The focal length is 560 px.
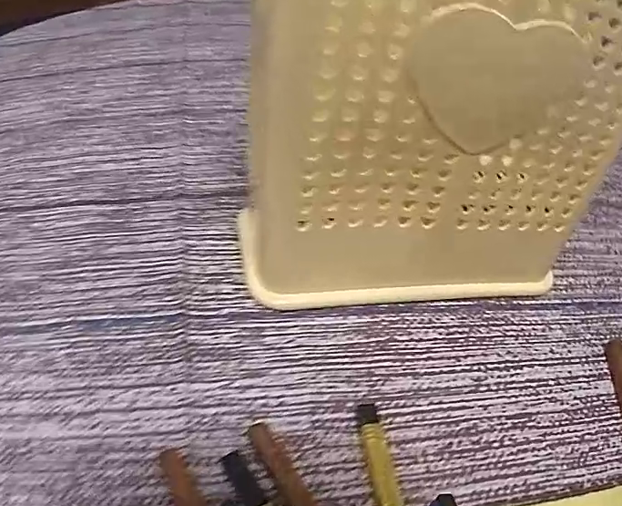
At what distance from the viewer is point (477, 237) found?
20.2cm

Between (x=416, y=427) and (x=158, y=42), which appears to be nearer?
(x=416, y=427)

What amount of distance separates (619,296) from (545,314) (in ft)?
0.164

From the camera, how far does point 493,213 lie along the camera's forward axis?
194 millimetres

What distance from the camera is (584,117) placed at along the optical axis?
0.548 ft

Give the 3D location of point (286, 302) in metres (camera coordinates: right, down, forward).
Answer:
(-0.009, 0.018, 0.205)

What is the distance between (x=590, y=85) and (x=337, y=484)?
0.488 ft

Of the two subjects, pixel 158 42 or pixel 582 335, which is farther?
pixel 158 42

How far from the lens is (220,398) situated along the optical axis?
0.174m

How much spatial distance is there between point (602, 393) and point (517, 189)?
86mm

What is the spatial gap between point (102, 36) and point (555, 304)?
0.390 metres

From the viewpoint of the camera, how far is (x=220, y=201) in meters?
0.253

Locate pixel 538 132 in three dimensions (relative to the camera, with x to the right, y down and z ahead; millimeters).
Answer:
(74, -42, 172)

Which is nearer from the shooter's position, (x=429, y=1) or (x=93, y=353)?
(x=429, y=1)

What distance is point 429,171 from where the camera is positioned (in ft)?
0.581

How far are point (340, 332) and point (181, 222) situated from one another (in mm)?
88

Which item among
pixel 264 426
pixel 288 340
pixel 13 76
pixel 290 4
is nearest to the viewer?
pixel 290 4

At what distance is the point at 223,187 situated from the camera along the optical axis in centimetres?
26.1

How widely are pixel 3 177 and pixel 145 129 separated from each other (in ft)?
0.270

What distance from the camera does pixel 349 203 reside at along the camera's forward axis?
0.183m

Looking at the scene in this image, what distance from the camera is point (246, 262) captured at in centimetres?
21.9

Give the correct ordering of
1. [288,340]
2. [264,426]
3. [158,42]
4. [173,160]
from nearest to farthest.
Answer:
[264,426], [288,340], [173,160], [158,42]

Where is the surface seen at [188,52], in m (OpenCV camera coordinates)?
(-0.089, -0.150, 0.387)
